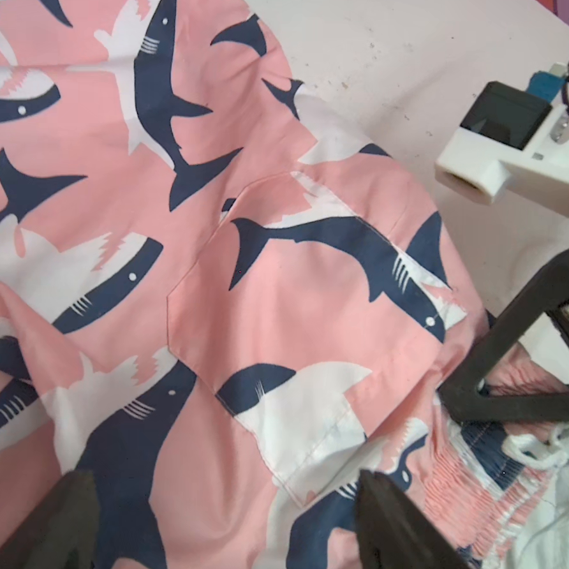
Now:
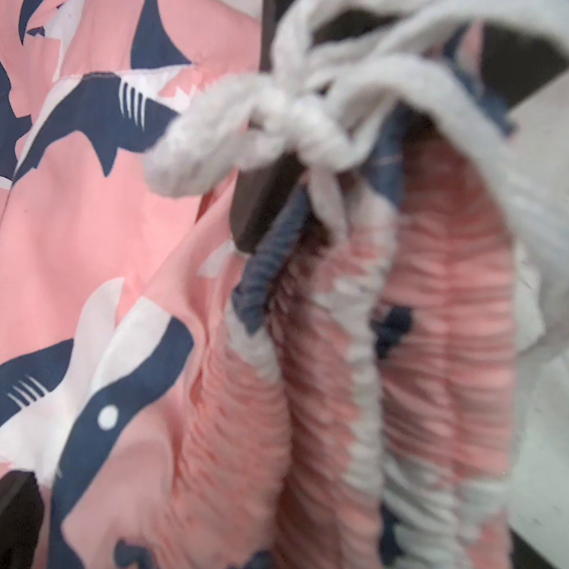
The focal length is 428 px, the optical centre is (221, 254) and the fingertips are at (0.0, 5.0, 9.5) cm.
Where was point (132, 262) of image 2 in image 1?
[380, 367]
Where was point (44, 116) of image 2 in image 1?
[303, 203]
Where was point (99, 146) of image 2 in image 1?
[371, 283]
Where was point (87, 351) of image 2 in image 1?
[308, 387]
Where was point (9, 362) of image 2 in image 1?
[255, 365]
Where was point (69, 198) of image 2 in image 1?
[330, 291]
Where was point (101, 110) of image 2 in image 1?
[378, 260]
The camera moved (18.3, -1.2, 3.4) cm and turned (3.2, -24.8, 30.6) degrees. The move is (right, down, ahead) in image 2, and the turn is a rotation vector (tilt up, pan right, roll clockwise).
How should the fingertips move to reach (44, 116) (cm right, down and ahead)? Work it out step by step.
Same point in image 1: (303, 203)
Lens distortion: small
Without the rotation = (303, 203) rotated by (-3.2, 24.8, -30.6) degrees = (474, 124)
Parallax in x = 474 - 44 = 430 px
Pixels from centre = 474 - 221 = 253 px
Depth = (focal length × move right - pixels from centre × move ahead) / parallax = (428 × 18.3 - 253 × 3.4) / 430 = (7832.4 - 860.2) / 430 = 6972.2 / 430 = 16.2 cm
Right of the camera ≈ -6.7 cm
Down from the camera ≈ -4.9 cm
From the fingertips = (right, down, depth) - fingertips = (-6.7, -4.9, 16.2) - (0.0, 5.0, 9.5) = (-6.7, -9.9, 6.7) cm
Between the fingers? no
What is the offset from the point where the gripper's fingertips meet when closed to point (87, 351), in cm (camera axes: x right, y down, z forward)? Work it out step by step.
Same point in image 1: (308, 387)
Lens distortion: small
Without the rotation = (308, 387) rotated by (-3.2, 24.8, -30.6) degrees = (616, 312)
Parallax in x = 616 - 87 = 529 px
Pixels from centre = 616 - 221 = 395 px
Depth = (focal length × move right - pixels from centre × move ahead) / parallax = (428 × 18.3 - 395 × 3.4) / 529 = (7832.4 - 1343) / 529 = 6489.4 / 529 = 12.3 cm
Right of the camera ≈ -3.9 cm
Down from the camera ≈ 2.6 cm
From the fingertips = (right, down, depth) - fingertips = (-3.9, 2.6, 12.3) - (0.0, 5.0, 9.5) = (-3.9, -2.4, 2.8) cm
Between the fingers? no
